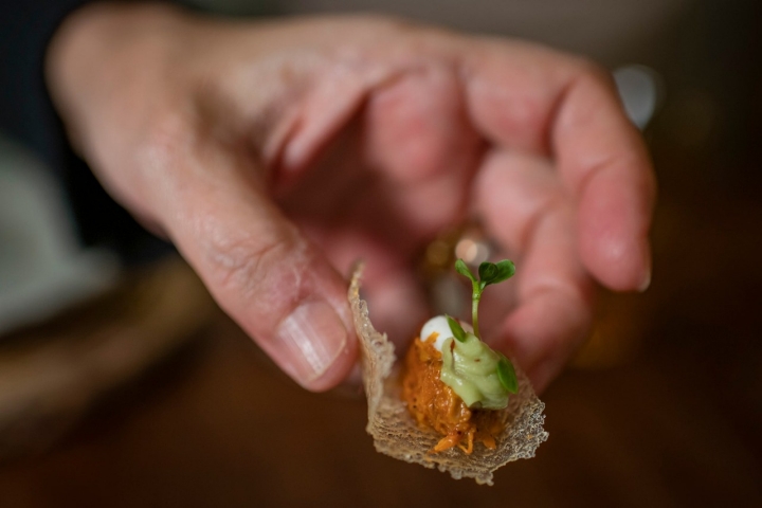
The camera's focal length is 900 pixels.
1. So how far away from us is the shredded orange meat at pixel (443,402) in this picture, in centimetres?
18.3 centimetres, roughly.
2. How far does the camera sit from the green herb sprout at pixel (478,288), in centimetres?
Approximately 17.4 centimetres.
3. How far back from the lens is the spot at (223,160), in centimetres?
Depth: 20.5 centimetres.
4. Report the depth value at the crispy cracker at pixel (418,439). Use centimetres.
Roughly 18.7 centimetres.
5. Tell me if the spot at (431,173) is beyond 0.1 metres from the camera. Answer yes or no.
yes
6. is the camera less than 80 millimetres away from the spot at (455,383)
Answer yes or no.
no
